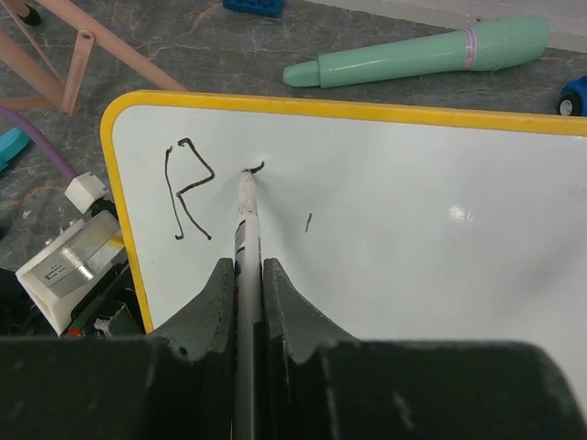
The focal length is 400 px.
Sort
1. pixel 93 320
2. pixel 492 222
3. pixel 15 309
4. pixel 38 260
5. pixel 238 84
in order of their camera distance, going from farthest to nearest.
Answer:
pixel 238 84, pixel 15 309, pixel 93 320, pixel 38 260, pixel 492 222

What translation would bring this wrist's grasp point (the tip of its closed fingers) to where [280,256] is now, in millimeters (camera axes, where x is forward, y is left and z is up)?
(55, -8, -1)

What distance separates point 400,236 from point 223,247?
89mm

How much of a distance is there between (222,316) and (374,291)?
5.09 inches

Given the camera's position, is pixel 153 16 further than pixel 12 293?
Yes

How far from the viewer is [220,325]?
3.25 inches

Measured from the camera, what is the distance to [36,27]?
17.88 inches

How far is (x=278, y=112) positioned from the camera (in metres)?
0.165

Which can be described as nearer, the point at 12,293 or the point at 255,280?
the point at 255,280

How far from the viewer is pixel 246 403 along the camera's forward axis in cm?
8.8

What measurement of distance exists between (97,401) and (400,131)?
15.2 centimetres

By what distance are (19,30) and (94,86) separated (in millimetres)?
139

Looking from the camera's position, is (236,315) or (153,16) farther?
(153,16)

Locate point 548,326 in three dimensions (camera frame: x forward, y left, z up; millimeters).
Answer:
(195, -118, -50)

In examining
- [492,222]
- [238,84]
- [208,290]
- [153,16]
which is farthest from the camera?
[153,16]

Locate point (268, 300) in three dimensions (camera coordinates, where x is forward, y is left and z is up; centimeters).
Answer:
(10.3, 0.7, -2.1)

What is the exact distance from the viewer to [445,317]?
20.4 cm

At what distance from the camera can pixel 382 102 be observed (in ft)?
1.320

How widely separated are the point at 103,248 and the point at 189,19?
1.122 feet

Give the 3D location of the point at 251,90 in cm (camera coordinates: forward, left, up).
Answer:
(41.3, 4.4, 13.6)

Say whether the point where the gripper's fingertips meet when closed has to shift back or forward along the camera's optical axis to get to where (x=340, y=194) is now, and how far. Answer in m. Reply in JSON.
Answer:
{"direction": "forward", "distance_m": 0.031}

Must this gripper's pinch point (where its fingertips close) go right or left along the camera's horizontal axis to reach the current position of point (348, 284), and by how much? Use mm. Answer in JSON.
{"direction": "right", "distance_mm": 43}

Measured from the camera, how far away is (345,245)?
0.193 meters

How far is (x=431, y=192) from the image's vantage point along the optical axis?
0.564 ft

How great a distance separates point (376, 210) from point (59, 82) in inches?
13.54

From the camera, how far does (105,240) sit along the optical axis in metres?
0.210

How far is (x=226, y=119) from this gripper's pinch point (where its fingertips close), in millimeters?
67
